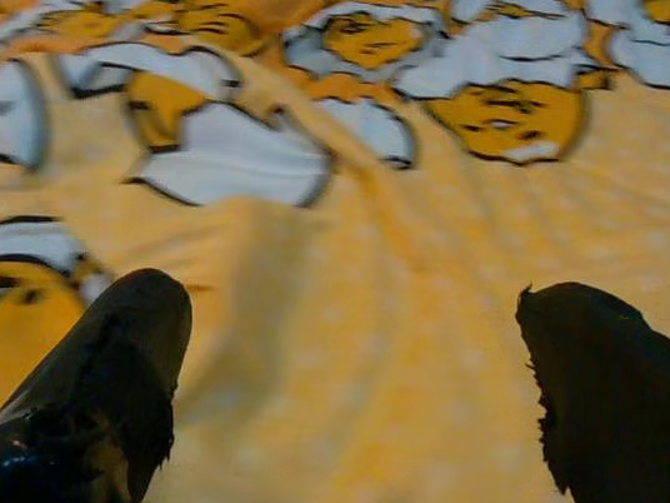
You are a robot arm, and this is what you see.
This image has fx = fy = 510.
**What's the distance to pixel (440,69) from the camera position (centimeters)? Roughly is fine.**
Looks like 46 cm.

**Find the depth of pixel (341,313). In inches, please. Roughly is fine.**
Looks like 10 in.

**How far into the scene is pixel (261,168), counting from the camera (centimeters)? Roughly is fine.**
Roughly 32 cm from the viewpoint.

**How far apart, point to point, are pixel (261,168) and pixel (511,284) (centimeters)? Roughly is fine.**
Straight line: 16 cm.

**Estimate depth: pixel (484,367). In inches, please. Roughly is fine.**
It's about 9 in away.

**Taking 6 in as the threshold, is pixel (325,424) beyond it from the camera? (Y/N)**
Y

